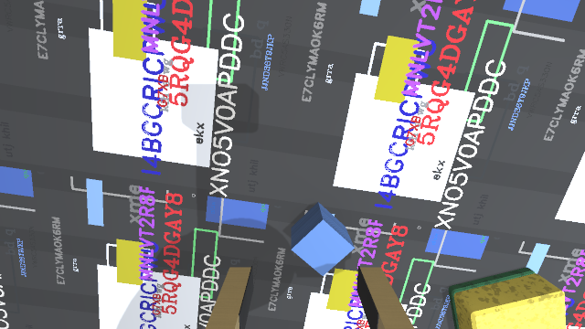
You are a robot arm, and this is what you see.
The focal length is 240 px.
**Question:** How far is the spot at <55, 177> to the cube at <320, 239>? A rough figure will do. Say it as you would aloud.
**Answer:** Nineteen centimetres

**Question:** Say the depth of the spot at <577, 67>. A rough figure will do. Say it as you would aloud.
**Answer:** Fifteen centimetres

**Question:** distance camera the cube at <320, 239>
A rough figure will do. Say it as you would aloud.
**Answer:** Fifteen centimetres

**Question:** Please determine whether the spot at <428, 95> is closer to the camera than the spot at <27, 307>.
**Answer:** Yes

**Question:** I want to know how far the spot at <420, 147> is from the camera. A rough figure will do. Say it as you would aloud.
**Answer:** Sixteen centimetres

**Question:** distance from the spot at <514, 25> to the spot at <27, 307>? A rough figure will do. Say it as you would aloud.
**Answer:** Forty centimetres

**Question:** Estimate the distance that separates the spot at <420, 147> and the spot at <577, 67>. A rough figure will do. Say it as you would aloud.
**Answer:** Ten centimetres

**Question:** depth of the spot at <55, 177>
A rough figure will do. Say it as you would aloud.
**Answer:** Seventeen centimetres

